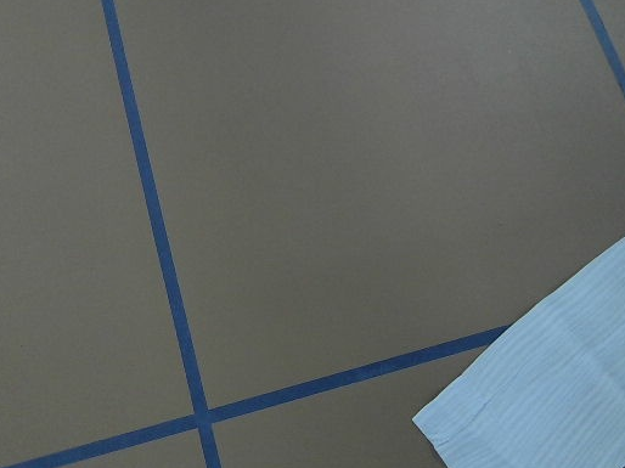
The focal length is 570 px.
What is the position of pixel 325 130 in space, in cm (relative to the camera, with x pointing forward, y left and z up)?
(45.7, -1.0, 8.3)

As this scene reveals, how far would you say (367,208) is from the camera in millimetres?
442

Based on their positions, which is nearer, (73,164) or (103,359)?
(103,359)

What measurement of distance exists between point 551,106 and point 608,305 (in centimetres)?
16.5

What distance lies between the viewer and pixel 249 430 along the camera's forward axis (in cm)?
39.6

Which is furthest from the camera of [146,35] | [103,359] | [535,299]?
[146,35]

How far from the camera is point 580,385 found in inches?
16.37

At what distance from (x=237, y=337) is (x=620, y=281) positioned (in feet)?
0.955

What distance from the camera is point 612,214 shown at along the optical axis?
1.485 ft

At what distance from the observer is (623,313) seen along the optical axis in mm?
431

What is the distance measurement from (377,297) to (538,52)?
251 mm

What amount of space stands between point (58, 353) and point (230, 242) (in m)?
0.148

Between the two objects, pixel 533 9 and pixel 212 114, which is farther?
pixel 533 9

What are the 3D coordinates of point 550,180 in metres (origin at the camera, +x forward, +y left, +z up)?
(0.457, -0.187, 0.042)

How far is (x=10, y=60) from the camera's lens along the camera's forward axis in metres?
0.457

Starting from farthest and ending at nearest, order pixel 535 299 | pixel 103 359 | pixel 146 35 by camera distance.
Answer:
1. pixel 146 35
2. pixel 535 299
3. pixel 103 359

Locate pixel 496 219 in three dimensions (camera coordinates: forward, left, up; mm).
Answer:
(446, -142, 11)

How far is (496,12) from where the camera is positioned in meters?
0.493

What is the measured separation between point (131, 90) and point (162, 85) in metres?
0.025

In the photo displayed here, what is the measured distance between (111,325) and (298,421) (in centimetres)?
15.3

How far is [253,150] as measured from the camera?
449 millimetres

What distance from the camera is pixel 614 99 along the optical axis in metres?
0.479
